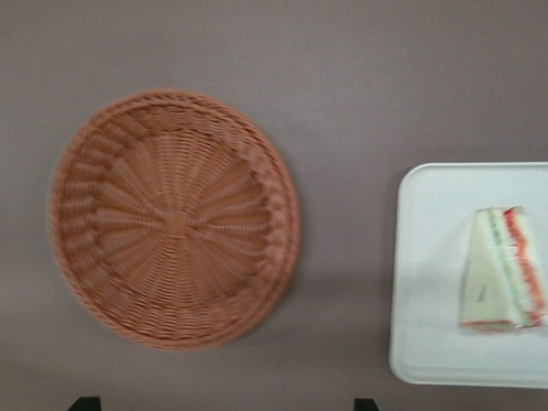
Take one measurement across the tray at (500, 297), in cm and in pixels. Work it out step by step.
True span ≈ 26.7 cm
Edge pixels: (500, 163), (500, 386)
Apparent span = 386 − 163 = 223 px
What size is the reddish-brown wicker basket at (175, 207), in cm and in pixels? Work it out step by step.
True span ≈ 28.8 cm
Edge pixels: (174, 90), (174, 348)
Apparent span = 348 − 90 = 258 px
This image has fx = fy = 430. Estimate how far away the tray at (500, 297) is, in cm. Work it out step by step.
Distance = focal length × true span ÷ apparent span = 430 × 26.7 ÷ 223 = 51.5 cm
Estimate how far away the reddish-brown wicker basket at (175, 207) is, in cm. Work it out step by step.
Distance = focal length × true span ÷ apparent span = 430 × 28.8 ÷ 258 = 48.0 cm
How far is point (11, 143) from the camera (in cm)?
54.0
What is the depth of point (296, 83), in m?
0.49
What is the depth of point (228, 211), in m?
0.51
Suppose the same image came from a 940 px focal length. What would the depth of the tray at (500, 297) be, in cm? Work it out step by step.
Distance = focal length × true span ÷ apparent span = 940 × 26.7 ÷ 223 = 112.5 cm
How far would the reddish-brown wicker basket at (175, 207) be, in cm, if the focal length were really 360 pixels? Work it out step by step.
Distance = focal length × true span ÷ apparent span = 360 × 28.8 ÷ 258 = 40.2 cm
